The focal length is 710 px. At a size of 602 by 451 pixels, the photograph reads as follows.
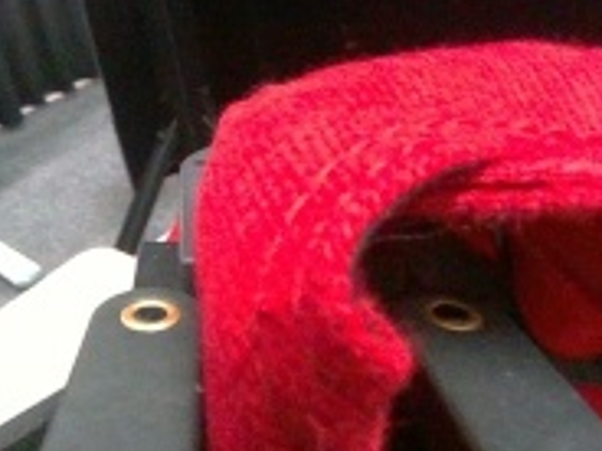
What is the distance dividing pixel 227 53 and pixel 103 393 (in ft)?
4.971

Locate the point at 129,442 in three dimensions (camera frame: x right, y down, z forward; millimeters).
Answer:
(-15, 19, 60)

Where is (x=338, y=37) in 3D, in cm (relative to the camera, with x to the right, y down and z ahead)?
(6.8, -36.3, 137.4)

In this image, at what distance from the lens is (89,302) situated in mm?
564

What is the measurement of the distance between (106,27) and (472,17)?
71.6 centimetres

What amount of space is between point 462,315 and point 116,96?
149.9cm

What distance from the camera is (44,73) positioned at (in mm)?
2389

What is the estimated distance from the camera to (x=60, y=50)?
240.4 centimetres

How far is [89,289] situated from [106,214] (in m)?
1.270

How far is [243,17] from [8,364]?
1.124 m

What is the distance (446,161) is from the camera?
67 millimetres

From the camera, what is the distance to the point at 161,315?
0.260ft

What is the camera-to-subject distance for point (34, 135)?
225.4cm

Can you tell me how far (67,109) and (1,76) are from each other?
25.1cm

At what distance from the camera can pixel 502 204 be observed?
68mm

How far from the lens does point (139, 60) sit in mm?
1479

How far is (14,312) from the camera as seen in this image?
561 mm

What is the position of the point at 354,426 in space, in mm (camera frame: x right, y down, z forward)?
(4, 17, 64)

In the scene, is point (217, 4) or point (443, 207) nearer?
point (443, 207)
